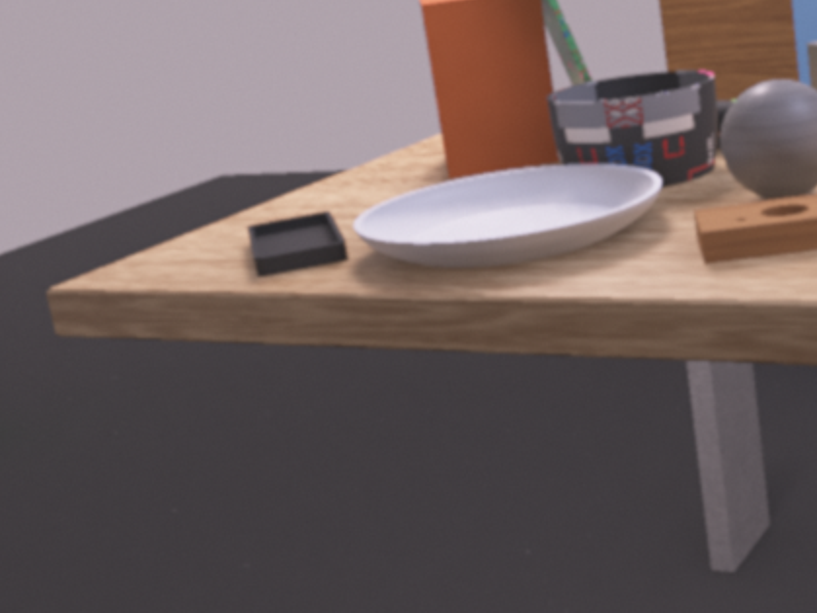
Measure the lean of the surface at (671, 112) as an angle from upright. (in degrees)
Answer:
1
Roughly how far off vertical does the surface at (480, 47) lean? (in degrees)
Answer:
0
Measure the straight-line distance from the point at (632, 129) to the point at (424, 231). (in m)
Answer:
0.140
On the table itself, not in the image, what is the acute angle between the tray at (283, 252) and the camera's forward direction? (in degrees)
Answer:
6
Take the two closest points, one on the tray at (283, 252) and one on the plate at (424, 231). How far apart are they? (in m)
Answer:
0.010
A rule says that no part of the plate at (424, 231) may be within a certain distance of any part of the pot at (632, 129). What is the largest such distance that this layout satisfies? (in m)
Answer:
0.007
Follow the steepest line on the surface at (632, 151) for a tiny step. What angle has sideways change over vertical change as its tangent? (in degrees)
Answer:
6
